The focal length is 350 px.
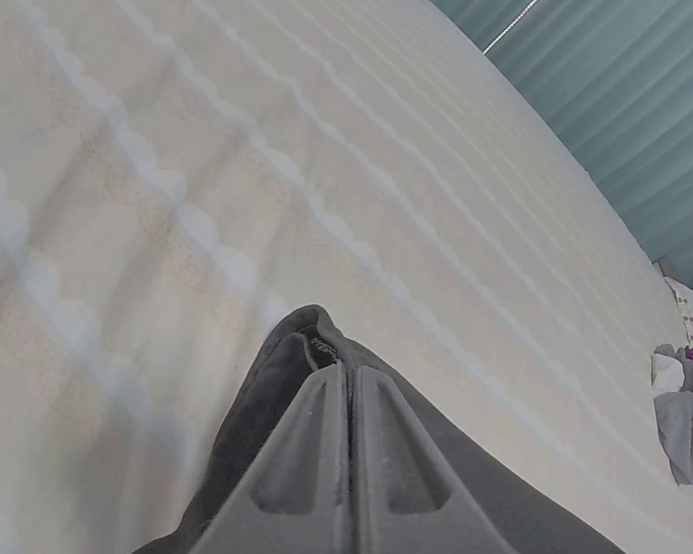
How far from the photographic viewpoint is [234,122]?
214 millimetres

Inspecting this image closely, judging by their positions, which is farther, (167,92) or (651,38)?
(651,38)

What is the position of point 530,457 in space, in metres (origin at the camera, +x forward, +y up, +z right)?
(0.248, -0.144, 0.138)

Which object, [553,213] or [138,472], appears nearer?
[138,472]

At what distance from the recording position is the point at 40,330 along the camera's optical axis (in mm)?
112

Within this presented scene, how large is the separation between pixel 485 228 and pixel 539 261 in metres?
0.11

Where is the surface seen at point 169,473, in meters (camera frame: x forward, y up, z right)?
(0.125, -0.079, -0.067)

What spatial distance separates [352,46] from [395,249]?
0.965 feet

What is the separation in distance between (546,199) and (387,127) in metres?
0.38

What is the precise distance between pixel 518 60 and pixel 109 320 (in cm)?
159.7

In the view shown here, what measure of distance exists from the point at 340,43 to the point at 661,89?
1.47 metres

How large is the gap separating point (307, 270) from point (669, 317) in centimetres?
118.2

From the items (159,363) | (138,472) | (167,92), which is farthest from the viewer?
(167,92)

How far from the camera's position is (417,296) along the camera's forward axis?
9.91 inches

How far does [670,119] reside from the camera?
3.343 ft

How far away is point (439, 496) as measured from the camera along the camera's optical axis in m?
0.06

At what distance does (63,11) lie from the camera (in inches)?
6.14

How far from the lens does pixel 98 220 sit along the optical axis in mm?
141

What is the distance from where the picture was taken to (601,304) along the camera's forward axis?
488mm

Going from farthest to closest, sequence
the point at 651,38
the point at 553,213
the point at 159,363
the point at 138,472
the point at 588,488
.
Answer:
the point at 651,38 > the point at 553,213 > the point at 588,488 > the point at 159,363 > the point at 138,472

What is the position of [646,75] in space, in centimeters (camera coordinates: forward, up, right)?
(97.1, 72.3, 120.0)

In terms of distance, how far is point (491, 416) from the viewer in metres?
0.24

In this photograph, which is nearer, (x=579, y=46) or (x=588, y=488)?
(x=588, y=488)
